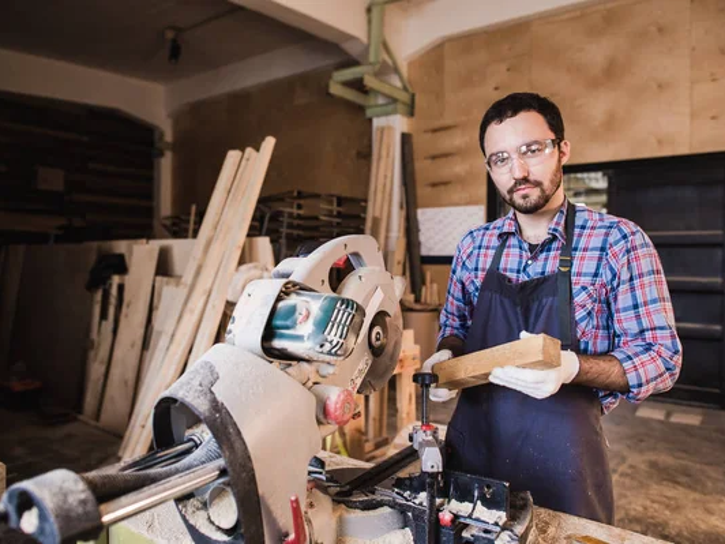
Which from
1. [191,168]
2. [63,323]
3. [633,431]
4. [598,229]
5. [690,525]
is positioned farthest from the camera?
[191,168]

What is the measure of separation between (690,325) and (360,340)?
174 inches

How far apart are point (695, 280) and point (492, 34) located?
9.37 feet

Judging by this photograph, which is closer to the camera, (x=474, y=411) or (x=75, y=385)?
(x=474, y=411)

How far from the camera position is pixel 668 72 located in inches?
171

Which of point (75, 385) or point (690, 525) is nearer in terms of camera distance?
point (690, 525)

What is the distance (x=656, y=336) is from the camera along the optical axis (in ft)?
4.00

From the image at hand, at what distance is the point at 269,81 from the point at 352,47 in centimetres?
207

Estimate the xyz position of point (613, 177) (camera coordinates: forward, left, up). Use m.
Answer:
(4.69, -2.18, 0.81)

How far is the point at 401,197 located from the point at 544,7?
6.90ft

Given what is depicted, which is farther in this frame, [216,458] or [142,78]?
[142,78]

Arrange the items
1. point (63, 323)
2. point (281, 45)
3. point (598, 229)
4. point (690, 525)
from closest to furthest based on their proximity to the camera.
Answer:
point (598, 229) < point (690, 525) < point (63, 323) < point (281, 45)

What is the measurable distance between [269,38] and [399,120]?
6.79 feet

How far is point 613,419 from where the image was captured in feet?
13.9

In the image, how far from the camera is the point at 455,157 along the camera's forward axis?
211 inches

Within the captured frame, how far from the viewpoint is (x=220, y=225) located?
339 centimetres

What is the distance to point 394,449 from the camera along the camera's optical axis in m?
2.36

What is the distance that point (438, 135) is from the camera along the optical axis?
17.9ft

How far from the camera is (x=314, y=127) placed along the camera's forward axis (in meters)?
6.49

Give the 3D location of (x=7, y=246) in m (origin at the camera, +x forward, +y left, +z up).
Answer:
(5.58, 3.65, 0.27)

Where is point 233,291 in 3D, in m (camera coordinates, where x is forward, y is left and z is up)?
(1.45, 0.34, -0.05)

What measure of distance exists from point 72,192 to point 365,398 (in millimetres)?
5676

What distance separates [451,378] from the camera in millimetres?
1165
